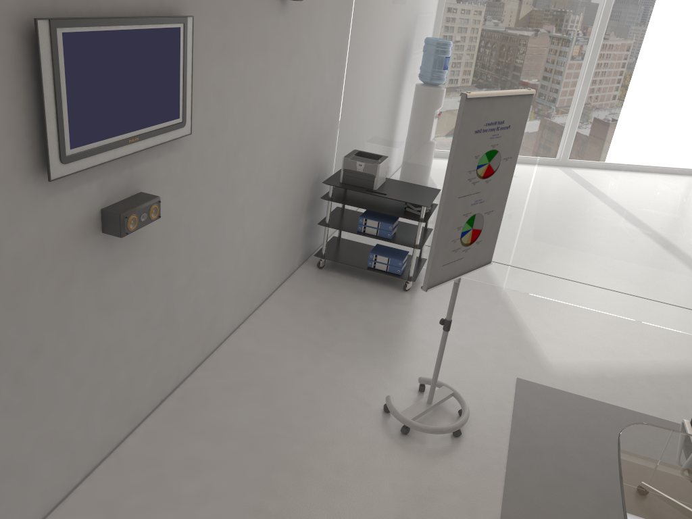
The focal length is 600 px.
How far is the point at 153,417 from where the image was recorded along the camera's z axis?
11.8ft

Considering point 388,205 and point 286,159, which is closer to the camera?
point 286,159

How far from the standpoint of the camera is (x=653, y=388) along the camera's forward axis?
4.56 metres

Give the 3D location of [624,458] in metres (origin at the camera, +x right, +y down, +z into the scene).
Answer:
(1.25, 0.89, 2.69)

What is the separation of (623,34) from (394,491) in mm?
3889

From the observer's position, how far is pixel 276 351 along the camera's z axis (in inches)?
172

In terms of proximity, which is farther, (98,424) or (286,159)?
(286,159)

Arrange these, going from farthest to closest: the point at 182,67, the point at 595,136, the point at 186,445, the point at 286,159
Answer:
1. the point at 595,136
2. the point at 286,159
3. the point at 186,445
4. the point at 182,67

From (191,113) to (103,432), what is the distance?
175cm

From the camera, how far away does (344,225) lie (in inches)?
219

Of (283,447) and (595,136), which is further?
(595,136)

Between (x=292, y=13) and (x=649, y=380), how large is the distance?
12.6ft

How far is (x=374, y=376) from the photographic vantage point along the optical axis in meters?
4.24

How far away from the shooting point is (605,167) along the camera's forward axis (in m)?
5.14

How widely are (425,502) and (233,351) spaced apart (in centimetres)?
175

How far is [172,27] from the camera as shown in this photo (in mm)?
2810

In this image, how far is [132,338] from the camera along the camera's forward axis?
323 centimetres

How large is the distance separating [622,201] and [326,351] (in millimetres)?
2903

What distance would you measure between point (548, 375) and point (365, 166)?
90.4 inches

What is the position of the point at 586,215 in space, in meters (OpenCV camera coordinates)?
(2.14, -0.39, 5.33)

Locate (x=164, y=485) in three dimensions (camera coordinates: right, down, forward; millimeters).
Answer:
(-951, 1184, 3140)

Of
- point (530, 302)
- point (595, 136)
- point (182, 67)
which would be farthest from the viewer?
point (530, 302)

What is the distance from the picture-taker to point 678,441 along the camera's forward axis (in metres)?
2.85
